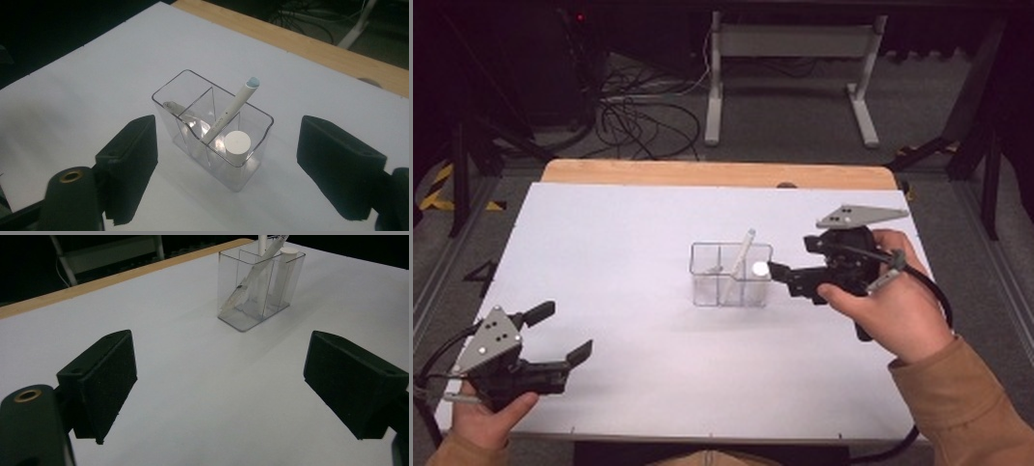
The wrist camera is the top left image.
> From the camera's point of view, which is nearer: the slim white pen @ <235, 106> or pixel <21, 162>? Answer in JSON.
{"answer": "slim white pen @ <235, 106>"}
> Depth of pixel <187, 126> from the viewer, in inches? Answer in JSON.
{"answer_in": 8.6}
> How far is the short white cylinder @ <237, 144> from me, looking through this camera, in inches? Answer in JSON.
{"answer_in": 8.1}
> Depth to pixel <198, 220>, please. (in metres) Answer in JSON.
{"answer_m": 0.253}
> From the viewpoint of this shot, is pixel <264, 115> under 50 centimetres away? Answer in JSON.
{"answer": true}
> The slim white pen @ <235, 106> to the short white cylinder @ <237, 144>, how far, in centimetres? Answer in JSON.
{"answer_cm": 4.2}
